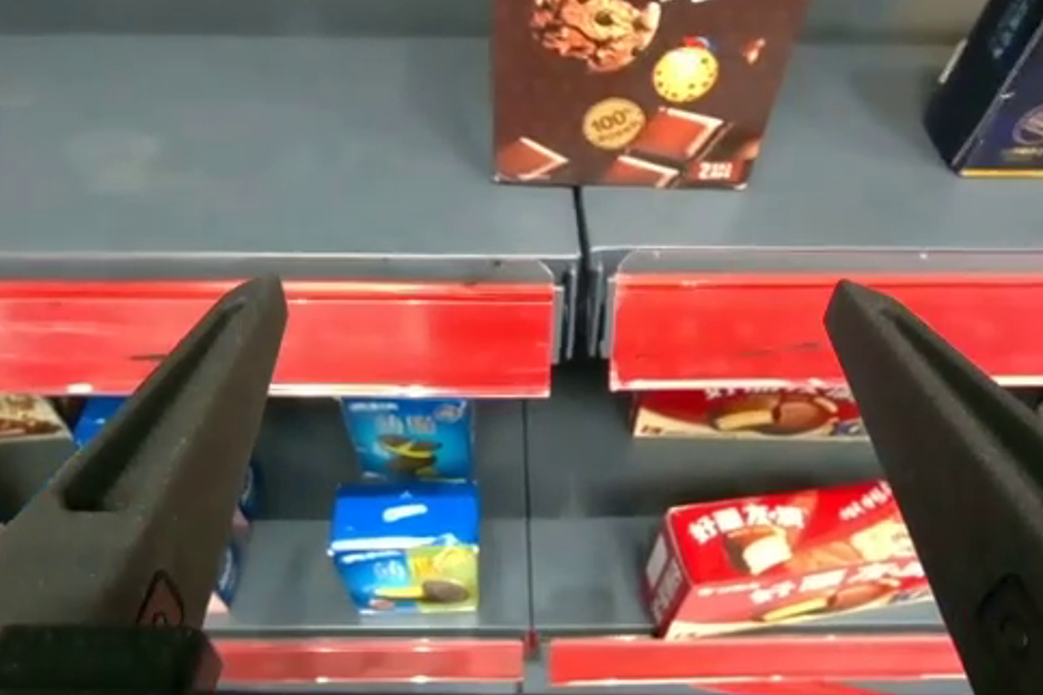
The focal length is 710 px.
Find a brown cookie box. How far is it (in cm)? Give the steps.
Location: (646, 18)
Edges: (493, 60), (784, 60)
Span in the image = 784 − 493 = 291 px
Actual span ≈ 8.3 cm
Depth = focal length × actual span / span in the image = 710 × 8.3 / 291 = 20.3 cm
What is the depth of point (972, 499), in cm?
8.5
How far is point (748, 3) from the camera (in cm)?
18.8
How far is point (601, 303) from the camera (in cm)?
22.3
